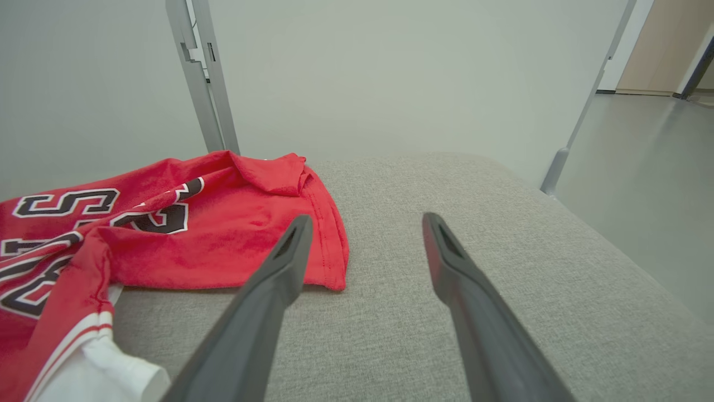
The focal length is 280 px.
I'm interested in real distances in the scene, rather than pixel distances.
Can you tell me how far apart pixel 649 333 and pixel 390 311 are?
192 millimetres

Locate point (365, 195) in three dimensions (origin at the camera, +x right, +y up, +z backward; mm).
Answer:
(11, 5, -331)

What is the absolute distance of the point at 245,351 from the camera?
59mm

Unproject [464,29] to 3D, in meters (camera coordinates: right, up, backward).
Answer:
(0.252, 0.392, -0.627)

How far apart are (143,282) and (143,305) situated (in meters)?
0.02

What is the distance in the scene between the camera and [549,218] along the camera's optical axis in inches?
12.38

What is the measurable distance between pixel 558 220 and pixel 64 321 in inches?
16.86

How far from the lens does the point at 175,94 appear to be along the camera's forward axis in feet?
1.97

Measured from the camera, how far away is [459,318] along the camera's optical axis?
7.6 cm

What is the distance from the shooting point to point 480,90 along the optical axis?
2.332 ft

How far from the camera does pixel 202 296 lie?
0.666 ft

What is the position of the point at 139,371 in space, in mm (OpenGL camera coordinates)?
(-103, -82, -127)

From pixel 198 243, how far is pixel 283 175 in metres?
0.12

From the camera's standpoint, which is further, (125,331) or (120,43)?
(120,43)

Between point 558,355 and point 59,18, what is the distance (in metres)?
0.89

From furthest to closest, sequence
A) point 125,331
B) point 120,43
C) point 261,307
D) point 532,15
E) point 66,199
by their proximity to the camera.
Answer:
point 532,15, point 120,43, point 66,199, point 125,331, point 261,307

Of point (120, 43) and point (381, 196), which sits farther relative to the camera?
point (120, 43)

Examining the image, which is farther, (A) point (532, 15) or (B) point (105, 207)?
(A) point (532, 15)

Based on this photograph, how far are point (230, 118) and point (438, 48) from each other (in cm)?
51.4

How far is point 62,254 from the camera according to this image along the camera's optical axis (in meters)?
0.20

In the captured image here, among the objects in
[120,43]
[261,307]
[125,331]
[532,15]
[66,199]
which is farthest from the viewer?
[532,15]

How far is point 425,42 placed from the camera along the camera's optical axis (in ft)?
2.06

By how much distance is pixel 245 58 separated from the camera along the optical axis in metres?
0.59
